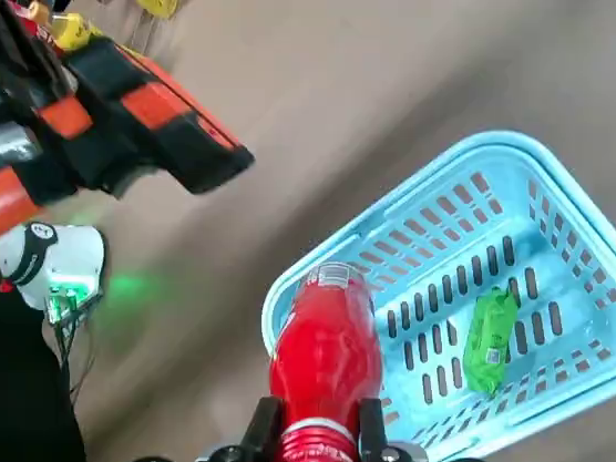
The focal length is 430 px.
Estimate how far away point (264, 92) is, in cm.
73.7
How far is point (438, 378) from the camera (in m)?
0.54
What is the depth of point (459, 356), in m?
0.53
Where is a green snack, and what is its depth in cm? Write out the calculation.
Pixel: (495, 309)
Edge pixels: (478, 390), (499, 289)
Size in the image = sqrt((499 - 478)^2 + (390 - 289)^2) = 103 px
Physical size: about 11.6 cm
Depth = focal length * physical size / size in the image = 430 * 11.6 / 103 = 48.4 cm
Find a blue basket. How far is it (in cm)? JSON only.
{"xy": [493, 215], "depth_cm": 50.1}
